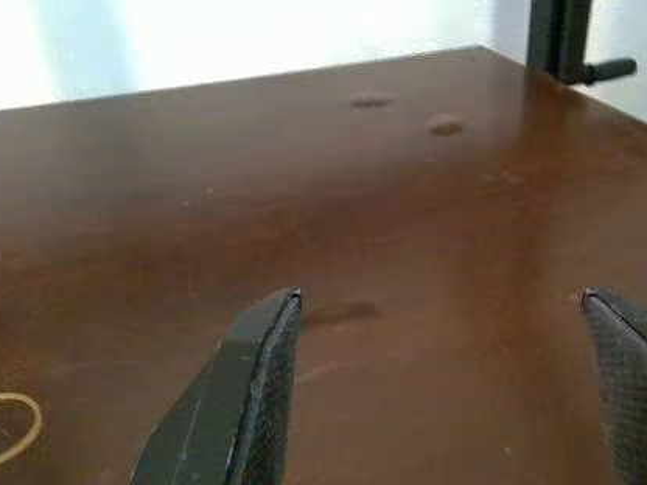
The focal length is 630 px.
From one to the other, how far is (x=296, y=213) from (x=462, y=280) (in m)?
0.125

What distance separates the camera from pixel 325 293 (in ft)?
1.106

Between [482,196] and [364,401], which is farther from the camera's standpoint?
[482,196]

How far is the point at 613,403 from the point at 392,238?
0.285 meters

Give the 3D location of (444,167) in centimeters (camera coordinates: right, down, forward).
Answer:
(8.9, -5.6, 46.1)

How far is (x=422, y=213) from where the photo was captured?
402 mm

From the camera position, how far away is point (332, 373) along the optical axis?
0.283m

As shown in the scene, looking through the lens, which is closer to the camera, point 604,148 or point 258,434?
point 258,434

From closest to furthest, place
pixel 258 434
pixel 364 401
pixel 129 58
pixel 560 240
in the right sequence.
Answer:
pixel 258 434, pixel 364 401, pixel 560 240, pixel 129 58

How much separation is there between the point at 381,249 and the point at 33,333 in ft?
0.618

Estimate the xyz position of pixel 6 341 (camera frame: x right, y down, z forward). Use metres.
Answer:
(-0.156, 0.049, 0.327)

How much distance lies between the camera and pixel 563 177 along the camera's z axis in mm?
430

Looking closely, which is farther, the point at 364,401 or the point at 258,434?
the point at 364,401

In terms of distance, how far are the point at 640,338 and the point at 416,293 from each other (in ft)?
0.797

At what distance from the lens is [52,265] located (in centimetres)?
38.4

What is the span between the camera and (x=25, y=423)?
0.907ft

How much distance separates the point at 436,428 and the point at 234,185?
256mm

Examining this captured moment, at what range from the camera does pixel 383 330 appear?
306mm

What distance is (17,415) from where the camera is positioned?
28.0 cm

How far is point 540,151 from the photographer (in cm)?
47.1

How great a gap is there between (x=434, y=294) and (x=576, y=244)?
0.097m

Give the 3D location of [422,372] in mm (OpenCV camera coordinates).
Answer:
(44, 57, 279)

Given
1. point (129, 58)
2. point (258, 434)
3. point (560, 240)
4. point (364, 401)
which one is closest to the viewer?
point (258, 434)
